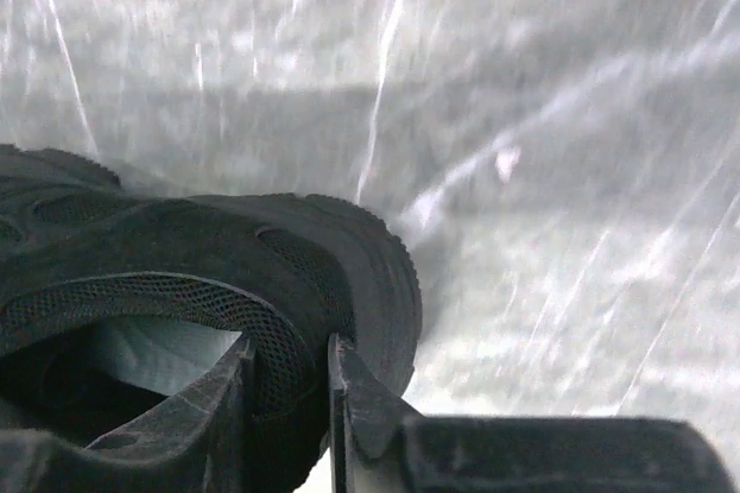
- the shoe at (282, 267) depth from viewpoint: 14.8 centimeters
- side offset the shoe at (282, 267): left by 0.5 centimeters
